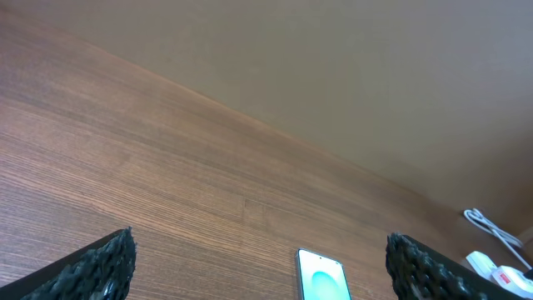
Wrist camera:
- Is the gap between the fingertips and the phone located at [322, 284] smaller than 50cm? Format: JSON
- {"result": true}
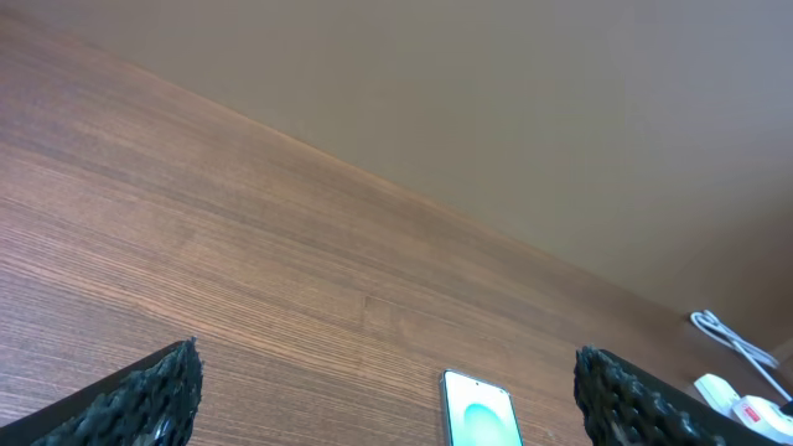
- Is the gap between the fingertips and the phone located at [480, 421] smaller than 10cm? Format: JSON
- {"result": false}
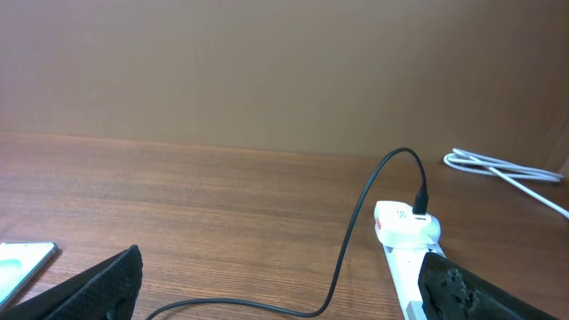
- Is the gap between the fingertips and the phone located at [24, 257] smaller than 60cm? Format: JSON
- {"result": true}
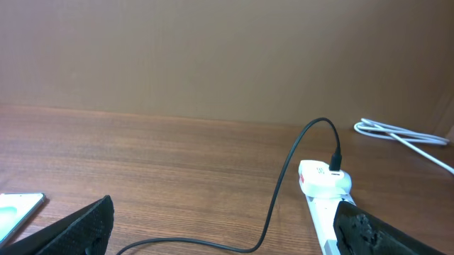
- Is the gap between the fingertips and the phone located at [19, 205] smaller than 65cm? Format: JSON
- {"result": true}
